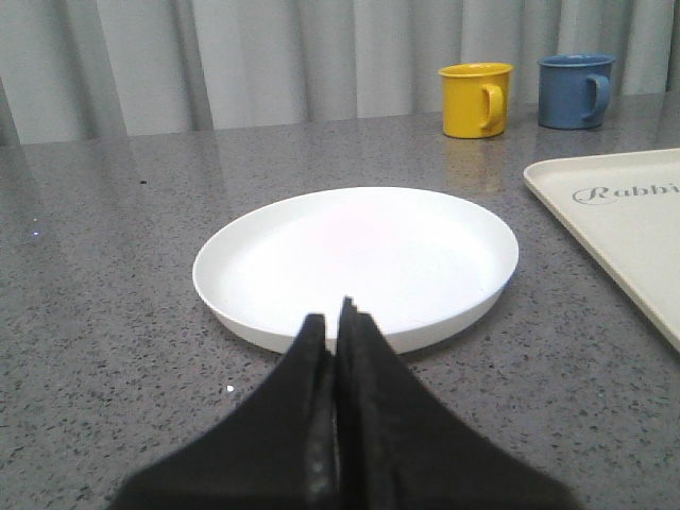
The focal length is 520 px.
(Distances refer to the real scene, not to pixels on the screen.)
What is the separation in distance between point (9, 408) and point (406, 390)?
220 mm

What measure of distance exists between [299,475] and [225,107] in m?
0.69

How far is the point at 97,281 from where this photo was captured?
0.34m

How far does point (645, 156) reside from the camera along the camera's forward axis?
0.42 metres

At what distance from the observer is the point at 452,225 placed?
0.35m

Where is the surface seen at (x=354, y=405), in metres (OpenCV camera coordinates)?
(0.002, 0.030, 0.089)

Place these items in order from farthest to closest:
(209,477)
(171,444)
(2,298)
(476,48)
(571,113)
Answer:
(476,48) → (571,113) → (2,298) → (171,444) → (209,477)

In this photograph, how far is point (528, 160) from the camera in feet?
1.59

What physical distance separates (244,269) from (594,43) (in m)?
0.58

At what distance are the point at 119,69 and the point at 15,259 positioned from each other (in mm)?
372

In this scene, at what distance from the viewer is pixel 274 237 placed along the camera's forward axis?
363mm

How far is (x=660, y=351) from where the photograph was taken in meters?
0.23

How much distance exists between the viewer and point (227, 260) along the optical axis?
0.33 m

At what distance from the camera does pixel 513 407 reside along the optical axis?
204 millimetres

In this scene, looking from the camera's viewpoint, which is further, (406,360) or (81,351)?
(81,351)

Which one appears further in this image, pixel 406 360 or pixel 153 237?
pixel 153 237

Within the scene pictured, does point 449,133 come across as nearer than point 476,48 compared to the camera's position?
Yes

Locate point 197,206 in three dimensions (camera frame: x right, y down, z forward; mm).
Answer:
(-124, -21, 448)

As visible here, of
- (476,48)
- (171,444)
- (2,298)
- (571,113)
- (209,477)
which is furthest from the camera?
(476,48)

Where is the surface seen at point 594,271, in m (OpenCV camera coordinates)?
(0.141, 0.022, 0.293)

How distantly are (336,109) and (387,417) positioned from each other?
0.68 metres

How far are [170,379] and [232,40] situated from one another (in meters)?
0.53

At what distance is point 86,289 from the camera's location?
1.071ft
